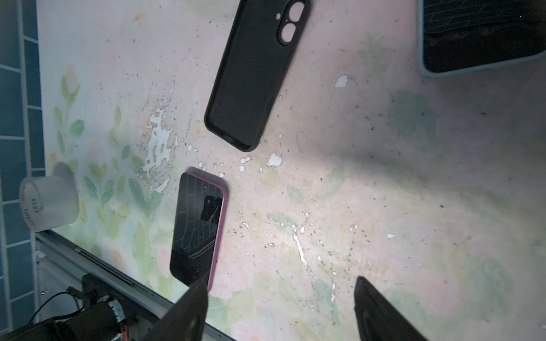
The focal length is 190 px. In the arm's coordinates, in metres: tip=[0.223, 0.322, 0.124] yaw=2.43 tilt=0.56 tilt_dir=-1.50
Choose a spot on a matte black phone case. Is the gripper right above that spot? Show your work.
Matte black phone case: at (256, 57)
Spot straight below the gripper: (319, 222)
Gap right in the image: about -0.066 m
Gap up in the image: about 0.159 m
Image right, in the arm's axes = (cos(yaw), sin(yaw)) = (cos(2.43), sin(2.43)) = (-0.757, 0.653)
Image up, in the arm's axes = (-sin(yaw), cos(yaw)) = (-0.653, -0.757)
Move = gap right * image right + gap up * image up = -0.066 * (-0.757, 0.653) + 0.159 * (-0.653, -0.757) = (-0.054, -0.163) m
New position = tip + move = (0.223, 0.322) + (-0.054, -0.163) = (0.169, 0.159) m
Length of the move = sqrt((-0.054)^2 + (-0.163)^2) = 0.172 m
Lined up (within 0.02 m)? 0.172 >= 0.02, so no
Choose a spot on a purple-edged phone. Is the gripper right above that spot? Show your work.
Purple-edged phone: at (202, 194)
Spot straight below the gripper: (319, 222)
Gap right in the image: about -0.140 m
Gap up in the image: about 0.020 m
Image right, in the arm's axes = (cos(yaw), sin(yaw)) = (cos(2.43), sin(2.43)) = (-0.757, 0.653)
Image up, in the arm's axes = (-sin(yaw), cos(yaw)) = (-0.653, -0.757)
Move = gap right * image right + gap up * image up = -0.140 * (-0.757, 0.653) + 0.020 * (-0.653, -0.757) = (0.093, -0.107) m
New position = tip + move = (0.223, 0.322) + (0.093, -0.107) = (0.316, 0.215) m
Length of the move = sqrt(0.093^2 + (-0.107)^2) = 0.142 m
Lined up (within 0.02 m)? 0.142 >= 0.02, so no
